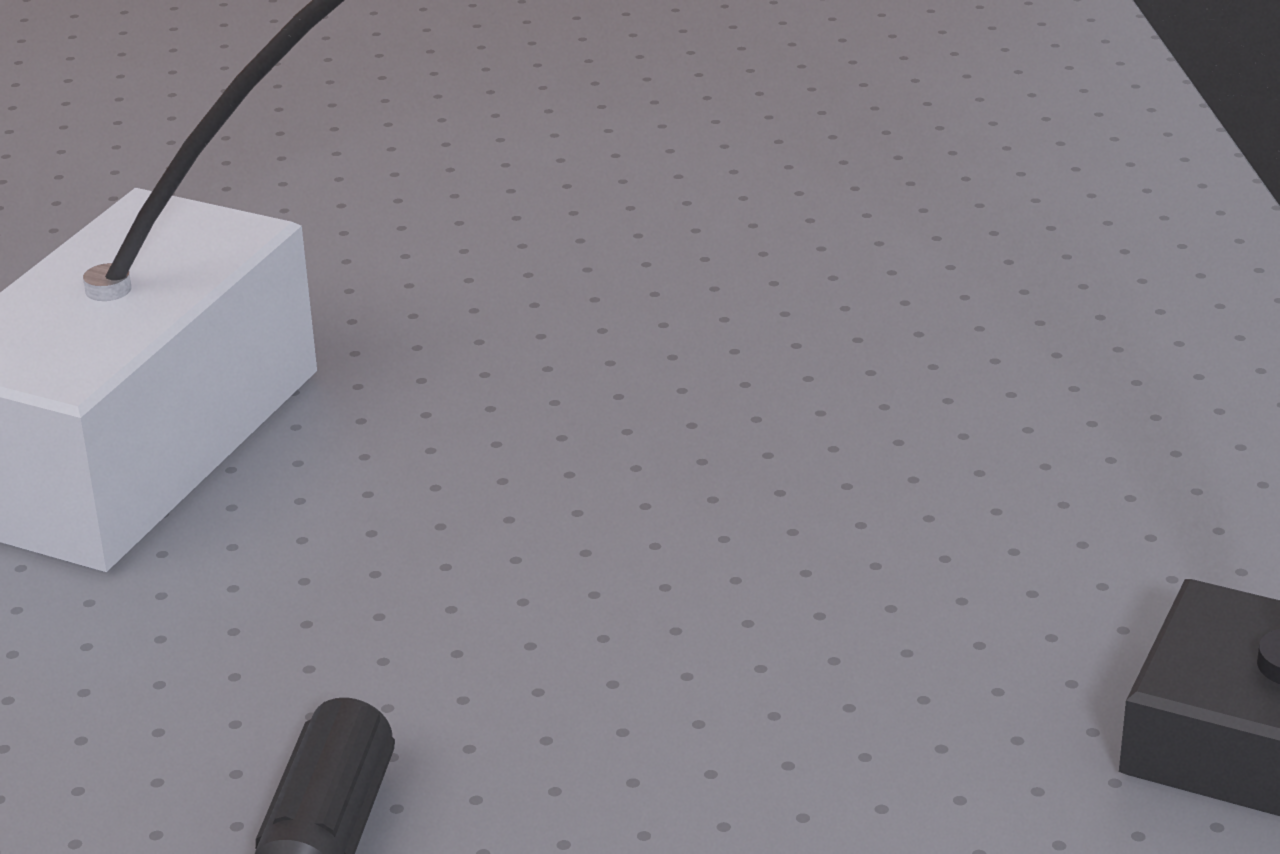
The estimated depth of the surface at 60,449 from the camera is 71.7 cm.
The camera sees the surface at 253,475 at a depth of 77.7 cm.
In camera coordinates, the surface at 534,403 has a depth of 80.7 cm.
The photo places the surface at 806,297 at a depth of 85.6 cm.
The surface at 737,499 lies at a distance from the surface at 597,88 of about 27.3 cm.
